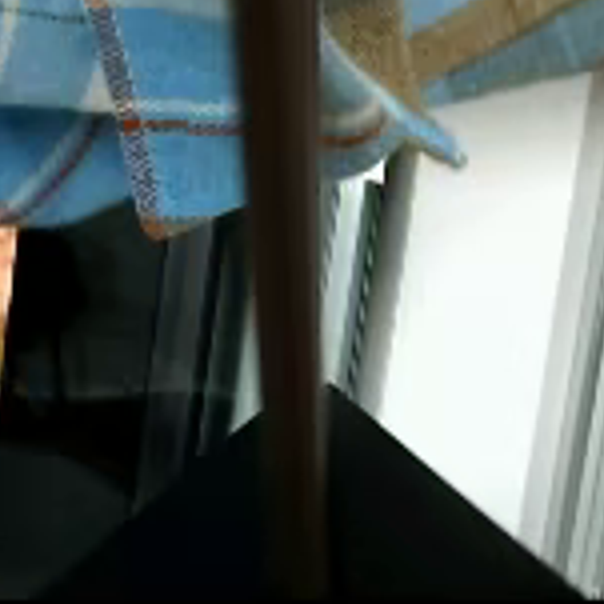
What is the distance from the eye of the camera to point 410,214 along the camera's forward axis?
283 mm

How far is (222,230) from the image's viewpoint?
0.259 m

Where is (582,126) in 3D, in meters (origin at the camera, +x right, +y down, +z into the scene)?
(0.089, -0.056, 0.306)

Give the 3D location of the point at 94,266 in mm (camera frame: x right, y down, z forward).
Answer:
(-53, -9, 246)

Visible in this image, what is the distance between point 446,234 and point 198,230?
0.258 feet

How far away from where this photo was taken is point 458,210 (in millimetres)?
290

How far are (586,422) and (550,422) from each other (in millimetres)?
14

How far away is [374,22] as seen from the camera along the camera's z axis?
20.4 centimetres

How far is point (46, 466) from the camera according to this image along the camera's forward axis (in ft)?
0.819

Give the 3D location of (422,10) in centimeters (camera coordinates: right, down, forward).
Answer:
(2.7, -6.6, 21.6)

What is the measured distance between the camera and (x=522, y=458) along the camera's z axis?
12.58 inches

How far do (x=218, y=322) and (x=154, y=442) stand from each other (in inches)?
1.45

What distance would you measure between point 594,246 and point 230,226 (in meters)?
0.128

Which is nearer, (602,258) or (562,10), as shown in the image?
(562,10)

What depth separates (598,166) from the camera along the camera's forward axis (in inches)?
12.27

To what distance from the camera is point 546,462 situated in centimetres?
32.4

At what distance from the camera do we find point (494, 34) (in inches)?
9.04

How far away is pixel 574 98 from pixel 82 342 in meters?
0.170

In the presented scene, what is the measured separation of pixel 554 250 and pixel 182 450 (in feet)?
0.443
